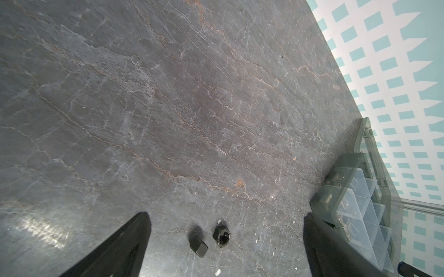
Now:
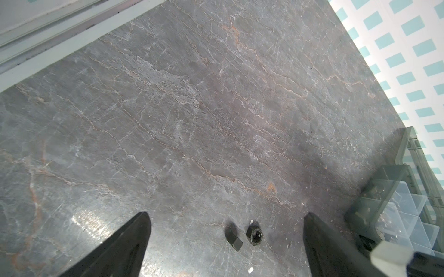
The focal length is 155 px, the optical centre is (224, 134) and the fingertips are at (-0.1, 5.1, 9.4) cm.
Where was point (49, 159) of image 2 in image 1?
out of view
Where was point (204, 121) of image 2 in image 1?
[161, 113]
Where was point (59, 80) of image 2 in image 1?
out of view
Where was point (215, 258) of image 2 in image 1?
[178, 268]
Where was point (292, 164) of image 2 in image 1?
[262, 157]
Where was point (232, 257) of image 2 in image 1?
[197, 263]
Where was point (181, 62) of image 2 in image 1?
[129, 39]
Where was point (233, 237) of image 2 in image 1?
[197, 242]
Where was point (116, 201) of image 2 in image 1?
[35, 221]
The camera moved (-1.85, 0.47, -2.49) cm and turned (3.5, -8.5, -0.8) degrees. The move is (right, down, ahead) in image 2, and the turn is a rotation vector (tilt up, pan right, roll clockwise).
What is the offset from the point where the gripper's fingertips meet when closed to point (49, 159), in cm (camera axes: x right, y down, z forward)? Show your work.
In image 1: out of view, so can't triangulate
Depth ≈ 15.5 cm
Right of the camera = (x - centre x) × depth / focal length = (49 - 224) × 15.5 / 155 = -17.5 cm
Down from the camera = (y - centre y) × depth / focal length = (159 - 134) × 15.5 / 155 = 2.5 cm
Offset = (right, down, depth) - fingertips = (-17.5, 2.5, 15.5) - (-0.1, 5.1, 9.4) = (-17.4, -2.6, 6.1) cm
Between the fingers? no
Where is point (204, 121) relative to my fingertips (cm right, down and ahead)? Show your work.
In image 1: (161, 113)
Lens distortion: small
Without the rotation = (161, 113) rotated by (-3.5, 8.5, 0.8) degrees = (187, 123)
Disparity in x = 187 - 204 = -17 px
Pixels from centre = 187 - 224 = -37 px
Depth = (focal length × move right - pixels from centre × move ahead) / disparity = (155 × (-1.85) - (-37) × (-2.49)) / (-17) = (-286.75 - 92.13) / (-17) = -378.88 / (-17) = 22.3 cm
Right of the camera ≈ -2.9 cm
Down from the camera ≈ -1.7 cm
Offset = (right, down, depth) - fingertips = (-2.9, -1.7, 22.3) - (-0.1, 5.1, 9.4) = (-2.8, -6.8, 12.9) cm
Between the fingers? no
